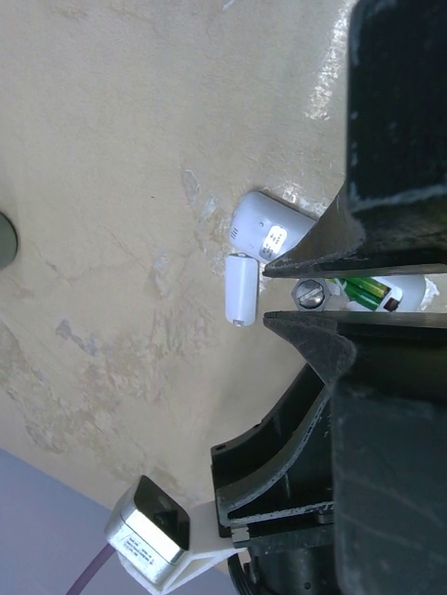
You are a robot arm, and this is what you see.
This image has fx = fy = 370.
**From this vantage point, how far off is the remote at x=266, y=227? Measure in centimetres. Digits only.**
25.4

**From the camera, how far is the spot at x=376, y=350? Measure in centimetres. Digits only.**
4.8

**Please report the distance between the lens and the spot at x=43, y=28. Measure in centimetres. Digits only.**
26.6

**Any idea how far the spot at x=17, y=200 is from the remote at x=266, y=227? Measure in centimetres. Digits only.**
25.6

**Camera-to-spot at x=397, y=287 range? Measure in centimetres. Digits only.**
24.2

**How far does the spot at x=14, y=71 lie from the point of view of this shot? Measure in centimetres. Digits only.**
29.1

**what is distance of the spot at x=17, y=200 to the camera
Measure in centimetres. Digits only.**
35.4

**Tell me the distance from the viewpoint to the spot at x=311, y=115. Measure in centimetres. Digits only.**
23.0

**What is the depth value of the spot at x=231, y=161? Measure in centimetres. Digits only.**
26.3

